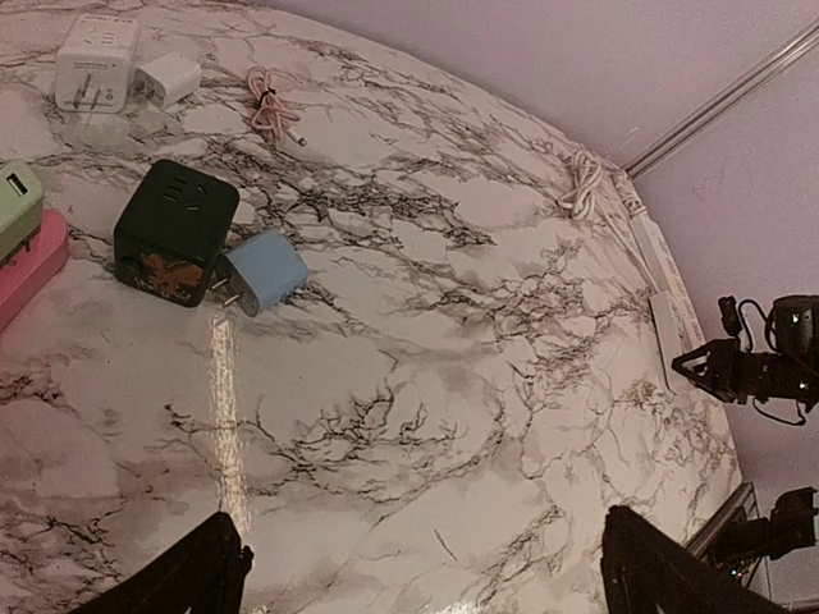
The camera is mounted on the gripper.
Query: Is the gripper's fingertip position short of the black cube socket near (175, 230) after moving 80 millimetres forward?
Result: Yes.
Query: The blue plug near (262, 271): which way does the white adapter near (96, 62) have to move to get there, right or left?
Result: Right.
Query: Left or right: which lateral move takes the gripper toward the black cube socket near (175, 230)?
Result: Left.
